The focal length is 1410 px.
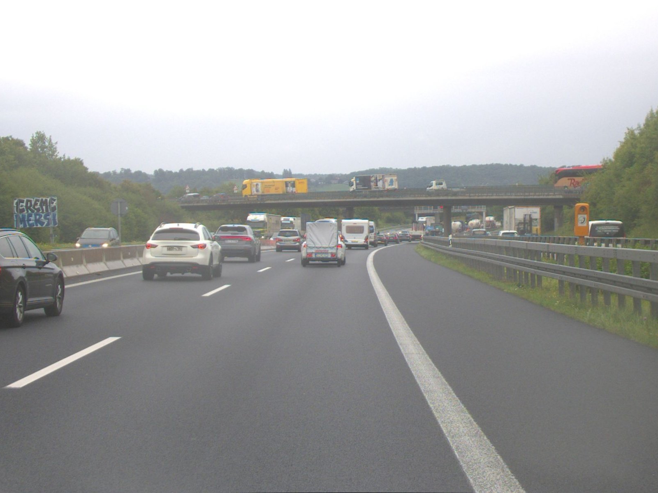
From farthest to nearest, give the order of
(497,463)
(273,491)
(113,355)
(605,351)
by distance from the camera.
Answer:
(605,351) → (113,355) → (497,463) → (273,491)

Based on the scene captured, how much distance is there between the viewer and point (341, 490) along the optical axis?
26.7 ft

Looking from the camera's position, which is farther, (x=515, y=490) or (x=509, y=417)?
(x=509, y=417)

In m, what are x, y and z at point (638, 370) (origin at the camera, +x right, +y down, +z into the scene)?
(3.39, 1.35, 15.41)

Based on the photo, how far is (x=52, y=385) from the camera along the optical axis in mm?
13244

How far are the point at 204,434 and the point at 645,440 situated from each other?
3.20 metres

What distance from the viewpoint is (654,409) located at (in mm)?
11901

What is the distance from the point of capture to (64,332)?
64.8 ft

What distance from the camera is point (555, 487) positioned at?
8.32 metres

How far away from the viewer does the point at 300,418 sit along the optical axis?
1128 centimetres

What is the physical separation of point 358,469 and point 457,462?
2.53ft

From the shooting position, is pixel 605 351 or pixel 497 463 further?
pixel 605 351

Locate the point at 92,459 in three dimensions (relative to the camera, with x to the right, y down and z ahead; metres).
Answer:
(-1.56, 1.40, 9.31)

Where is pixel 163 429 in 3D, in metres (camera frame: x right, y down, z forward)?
(-1.26, 1.38, 10.71)

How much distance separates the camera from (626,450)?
9.80 m

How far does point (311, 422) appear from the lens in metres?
11.0

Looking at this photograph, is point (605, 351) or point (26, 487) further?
point (605, 351)

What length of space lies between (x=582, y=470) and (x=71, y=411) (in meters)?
4.57

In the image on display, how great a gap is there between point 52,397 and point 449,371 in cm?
452

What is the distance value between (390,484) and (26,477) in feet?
7.23

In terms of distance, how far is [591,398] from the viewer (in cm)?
1273

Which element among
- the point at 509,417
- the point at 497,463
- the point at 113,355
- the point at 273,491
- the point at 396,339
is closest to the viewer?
the point at 273,491

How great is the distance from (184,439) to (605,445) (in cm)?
301
